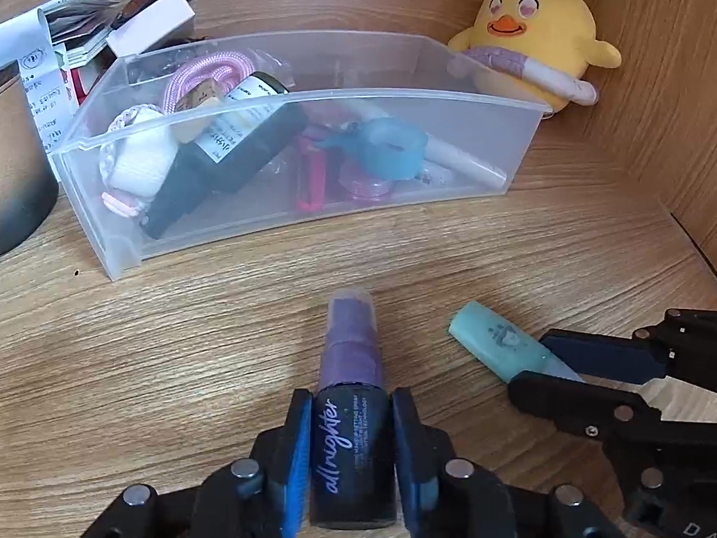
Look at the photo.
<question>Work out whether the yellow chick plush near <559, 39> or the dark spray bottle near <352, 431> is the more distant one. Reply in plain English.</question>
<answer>Of the yellow chick plush near <559, 39> and the dark spray bottle near <352, 431>, the one with the larger depth is the yellow chick plush.</answer>
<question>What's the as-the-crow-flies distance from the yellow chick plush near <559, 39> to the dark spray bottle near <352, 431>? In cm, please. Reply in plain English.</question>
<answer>The actual distance between the yellow chick plush near <559, 39> and the dark spray bottle near <352, 431> is close to 38.7 cm.</answer>
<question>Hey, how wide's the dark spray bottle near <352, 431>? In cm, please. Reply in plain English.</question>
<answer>From the image, the width of the dark spray bottle near <352, 431> is estimated at 2.4 cm.</answer>
